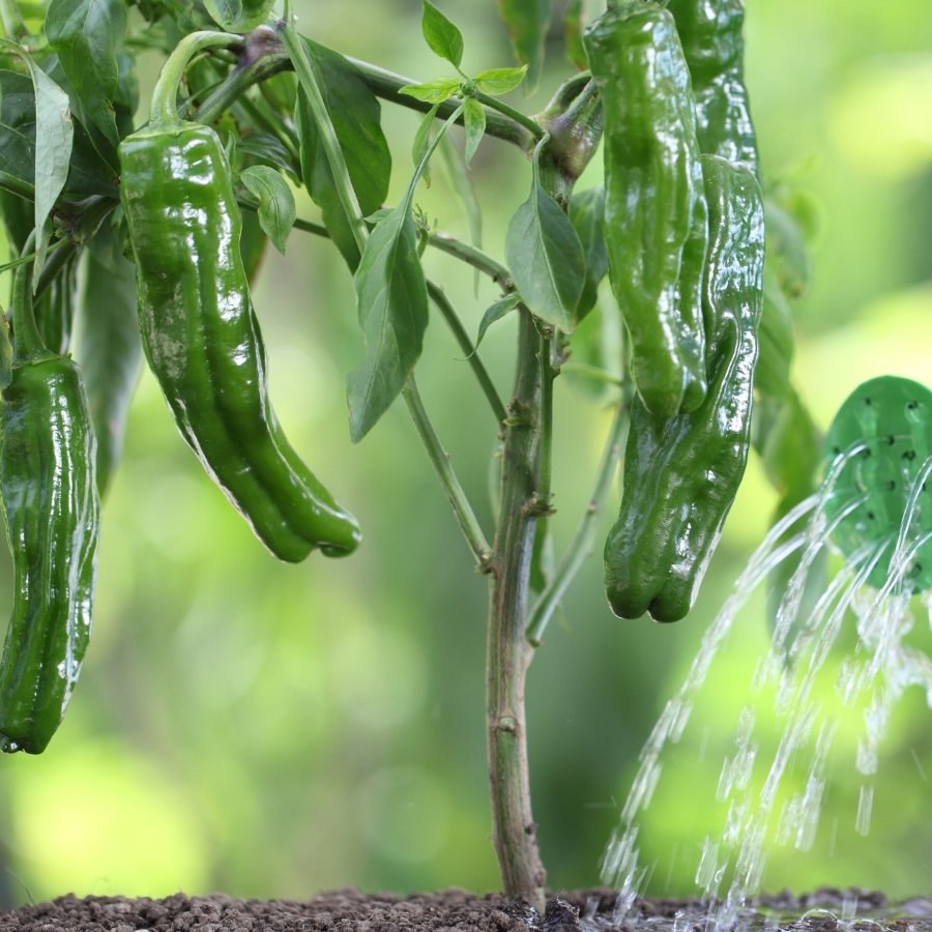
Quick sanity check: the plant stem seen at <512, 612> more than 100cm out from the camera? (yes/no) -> no
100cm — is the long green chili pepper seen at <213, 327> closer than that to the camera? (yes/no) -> yes
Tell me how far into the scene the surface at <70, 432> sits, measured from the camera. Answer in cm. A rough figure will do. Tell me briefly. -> I'd estimate 51cm.
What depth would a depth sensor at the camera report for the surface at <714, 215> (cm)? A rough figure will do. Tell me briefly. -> It's roughly 52cm from the lens.
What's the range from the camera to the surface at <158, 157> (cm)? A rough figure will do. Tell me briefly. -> The depth is 47cm.
